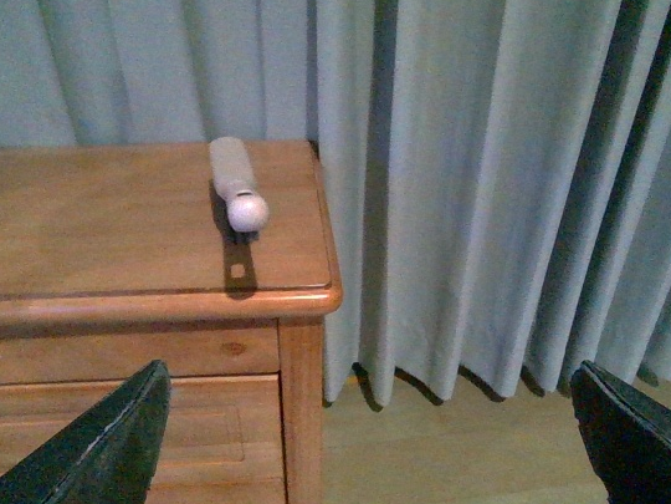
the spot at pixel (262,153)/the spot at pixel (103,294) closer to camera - the spot at pixel (103,294)
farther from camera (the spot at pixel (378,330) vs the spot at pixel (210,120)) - the spot at pixel (378,330)
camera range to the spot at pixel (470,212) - 77.6 cm
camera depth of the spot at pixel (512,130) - 74.8 cm
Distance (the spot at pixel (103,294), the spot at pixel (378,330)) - 57.6 cm
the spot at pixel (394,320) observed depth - 87.6 cm
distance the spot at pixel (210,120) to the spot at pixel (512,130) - 44.9 cm
